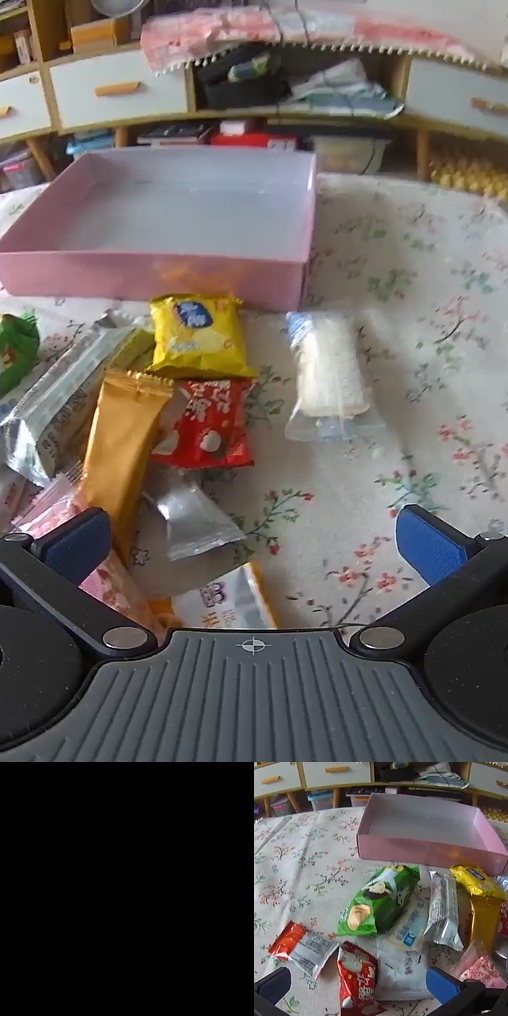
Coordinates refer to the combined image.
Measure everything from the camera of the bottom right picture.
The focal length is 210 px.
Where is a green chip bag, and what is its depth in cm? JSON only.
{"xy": [382, 900], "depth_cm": 21.0}
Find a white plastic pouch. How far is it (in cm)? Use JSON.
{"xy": [399, 971], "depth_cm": 19.6}
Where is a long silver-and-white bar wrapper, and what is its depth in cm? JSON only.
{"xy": [443, 908], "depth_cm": 20.5}
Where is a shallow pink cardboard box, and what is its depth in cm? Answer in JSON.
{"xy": [430, 851], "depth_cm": 28.9}
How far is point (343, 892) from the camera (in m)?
0.286
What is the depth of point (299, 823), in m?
0.429
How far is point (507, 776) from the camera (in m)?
0.737
